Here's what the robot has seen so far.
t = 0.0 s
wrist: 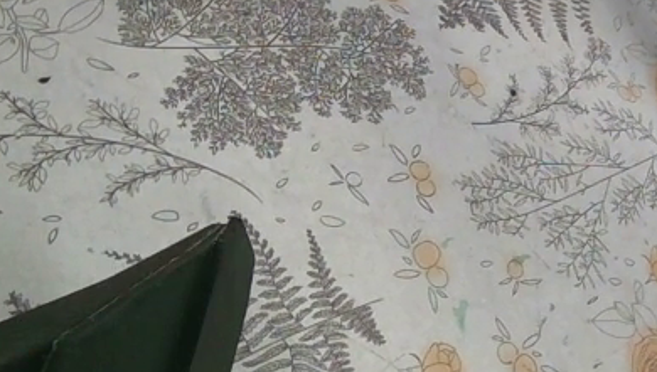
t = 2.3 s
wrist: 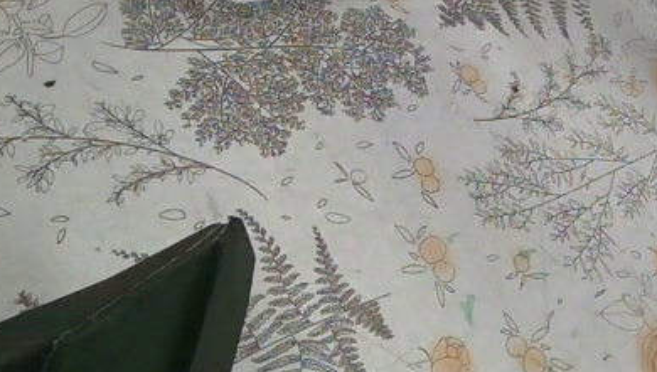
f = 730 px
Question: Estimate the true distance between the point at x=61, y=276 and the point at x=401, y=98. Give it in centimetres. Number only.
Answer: 15.1

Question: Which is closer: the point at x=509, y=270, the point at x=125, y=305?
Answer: point at x=125, y=305

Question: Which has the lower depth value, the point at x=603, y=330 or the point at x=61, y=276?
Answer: point at x=61, y=276

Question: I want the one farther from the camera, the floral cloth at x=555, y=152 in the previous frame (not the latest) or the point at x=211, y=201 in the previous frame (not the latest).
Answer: floral cloth at x=555, y=152 in the previous frame (not the latest)

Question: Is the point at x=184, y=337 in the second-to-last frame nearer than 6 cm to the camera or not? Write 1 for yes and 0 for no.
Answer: 0

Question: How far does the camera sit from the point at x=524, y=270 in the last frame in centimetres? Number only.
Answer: 30.3

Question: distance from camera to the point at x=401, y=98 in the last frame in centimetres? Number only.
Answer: 31.6

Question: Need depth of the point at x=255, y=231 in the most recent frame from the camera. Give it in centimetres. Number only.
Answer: 26.7

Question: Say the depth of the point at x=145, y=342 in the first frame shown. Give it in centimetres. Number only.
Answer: 10.8

